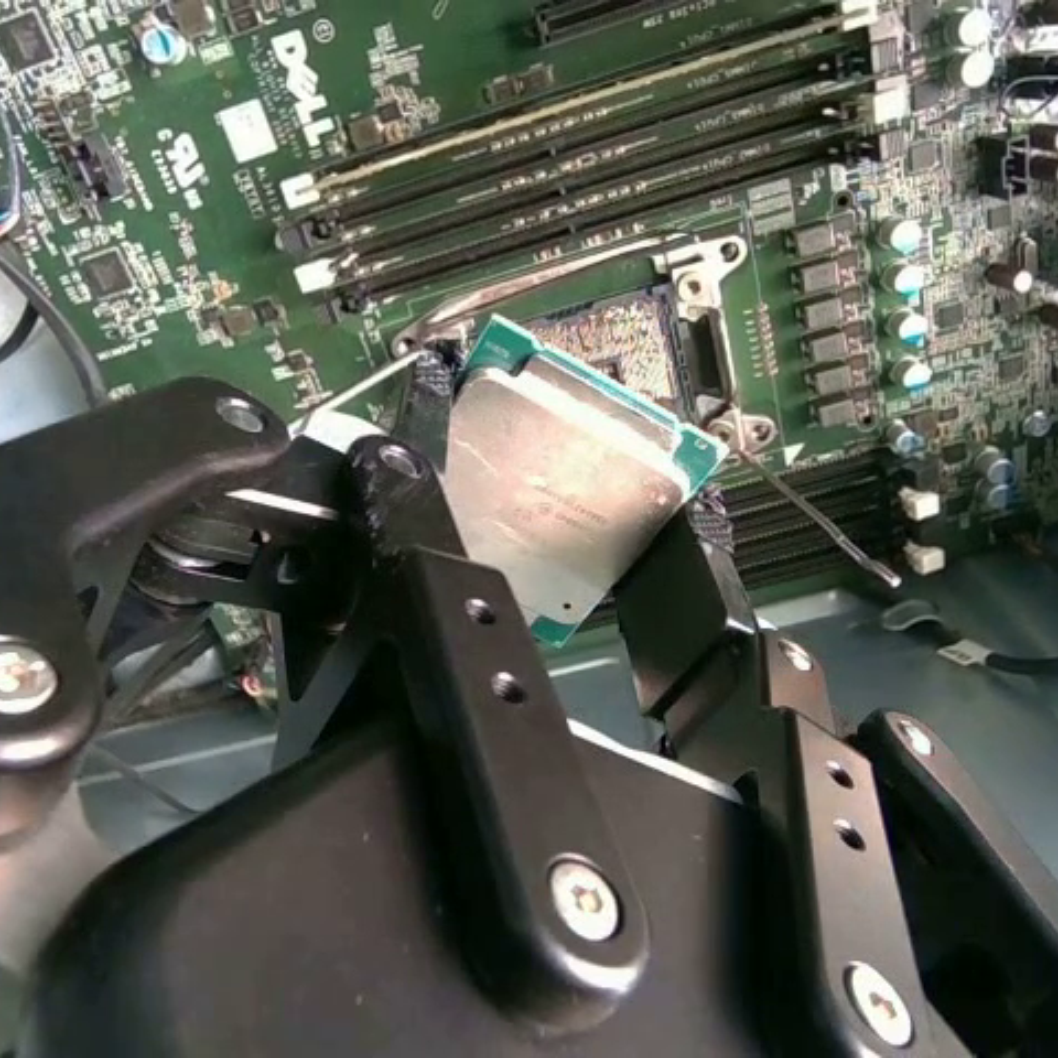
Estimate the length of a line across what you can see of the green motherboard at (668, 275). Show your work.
Physical size ≈ 28.8 cm
Edges: (36, 275), (1056, 275)
Apparent size = 1056 − 36 = 1020 px
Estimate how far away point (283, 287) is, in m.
0.246
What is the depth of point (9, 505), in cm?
7.7
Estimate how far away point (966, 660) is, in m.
0.251
